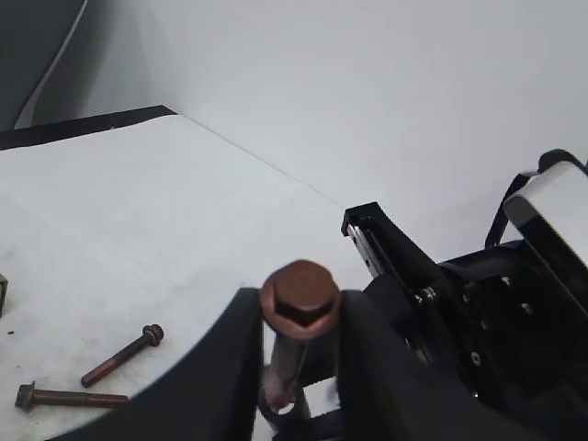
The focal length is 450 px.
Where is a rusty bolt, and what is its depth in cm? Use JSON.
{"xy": [300, 294], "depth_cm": 10.6}
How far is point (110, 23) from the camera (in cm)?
85.6
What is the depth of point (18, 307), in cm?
38.4
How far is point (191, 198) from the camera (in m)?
0.616
